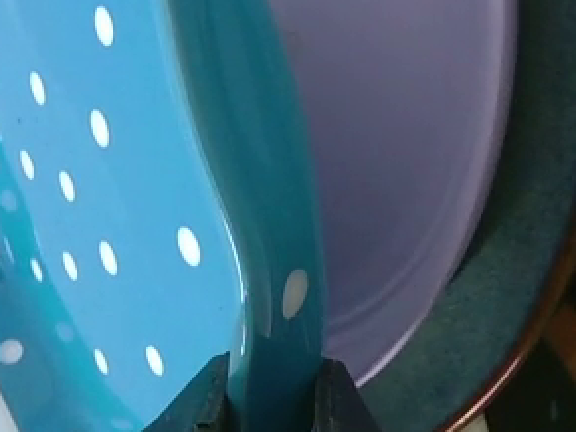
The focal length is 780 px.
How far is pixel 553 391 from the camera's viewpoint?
157 mm

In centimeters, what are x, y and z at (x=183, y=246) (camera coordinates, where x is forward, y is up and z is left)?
(15.8, -0.6, 2.1)

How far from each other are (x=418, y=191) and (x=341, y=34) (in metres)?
0.04

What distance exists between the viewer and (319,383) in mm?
125

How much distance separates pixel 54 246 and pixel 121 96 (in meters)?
0.07

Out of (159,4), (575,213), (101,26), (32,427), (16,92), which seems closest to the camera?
(159,4)

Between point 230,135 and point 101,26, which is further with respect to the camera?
point 101,26

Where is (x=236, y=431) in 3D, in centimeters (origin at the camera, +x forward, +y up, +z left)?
(11.8, -3.3, 0.8)

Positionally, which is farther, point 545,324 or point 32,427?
point 32,427

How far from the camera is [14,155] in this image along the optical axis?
22.4cm

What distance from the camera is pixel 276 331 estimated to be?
0.388ft

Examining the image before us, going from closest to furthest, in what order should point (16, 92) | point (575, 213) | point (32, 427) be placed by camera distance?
1. point (575, 213)
2. point (16, 92)
3. point (32, 427)

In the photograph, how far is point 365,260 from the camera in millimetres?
186

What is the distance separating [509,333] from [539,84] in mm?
47

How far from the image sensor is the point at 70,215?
0.667ft

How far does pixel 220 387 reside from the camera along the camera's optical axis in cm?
12.2

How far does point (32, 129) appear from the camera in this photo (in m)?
0.21

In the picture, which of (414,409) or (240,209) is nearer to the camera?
(240,209)

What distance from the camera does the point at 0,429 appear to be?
0.24m

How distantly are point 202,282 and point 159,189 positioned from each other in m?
0.02

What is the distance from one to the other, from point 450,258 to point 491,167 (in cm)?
2.2

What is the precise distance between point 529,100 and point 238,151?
0.06 m

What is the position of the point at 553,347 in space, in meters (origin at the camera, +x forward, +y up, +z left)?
(0.156, -0.027, -0.054)
